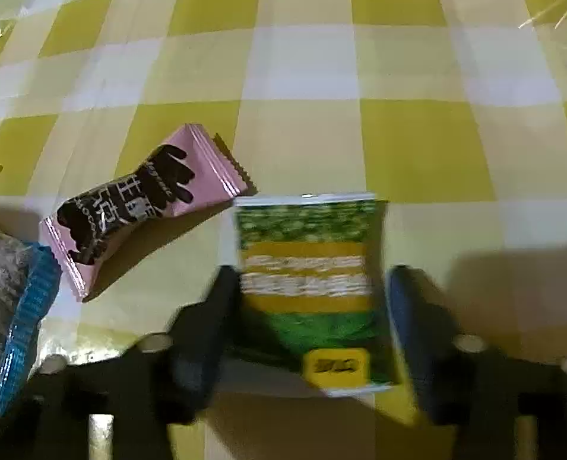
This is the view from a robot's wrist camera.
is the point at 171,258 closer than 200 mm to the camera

yes

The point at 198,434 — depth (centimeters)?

10.9 cm

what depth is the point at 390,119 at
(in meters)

0.154 m

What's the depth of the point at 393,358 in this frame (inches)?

4.4 in

